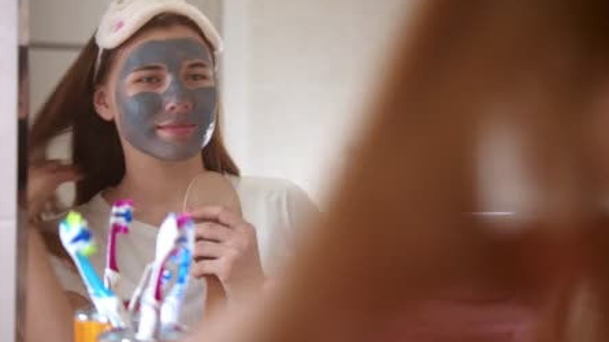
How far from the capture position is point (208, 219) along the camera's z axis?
0.69 metres

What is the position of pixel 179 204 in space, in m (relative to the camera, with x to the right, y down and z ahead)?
(-0.12, 0.03, 0.69)

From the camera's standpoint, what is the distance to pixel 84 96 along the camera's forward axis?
685 mm

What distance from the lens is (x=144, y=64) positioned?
0.68 metres

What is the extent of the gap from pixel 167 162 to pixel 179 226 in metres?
0.07

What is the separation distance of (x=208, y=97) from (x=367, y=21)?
184mm

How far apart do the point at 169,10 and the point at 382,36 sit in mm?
212

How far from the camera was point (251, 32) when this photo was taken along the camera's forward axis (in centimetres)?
70

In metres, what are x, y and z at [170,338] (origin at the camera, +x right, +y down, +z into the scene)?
(-0.11, 0.14, 0.58)

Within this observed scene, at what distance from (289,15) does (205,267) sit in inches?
10.5

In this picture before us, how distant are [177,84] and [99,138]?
0.09 meters

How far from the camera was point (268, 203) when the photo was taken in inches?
27.7

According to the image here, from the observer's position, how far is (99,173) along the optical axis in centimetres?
68

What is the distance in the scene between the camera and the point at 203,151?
0.70 m

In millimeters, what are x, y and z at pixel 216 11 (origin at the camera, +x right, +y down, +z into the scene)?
(-87, -159, 694)

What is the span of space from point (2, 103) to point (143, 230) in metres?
0.19

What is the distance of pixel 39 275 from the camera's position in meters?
0.69

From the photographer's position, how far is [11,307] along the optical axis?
704 millimetres
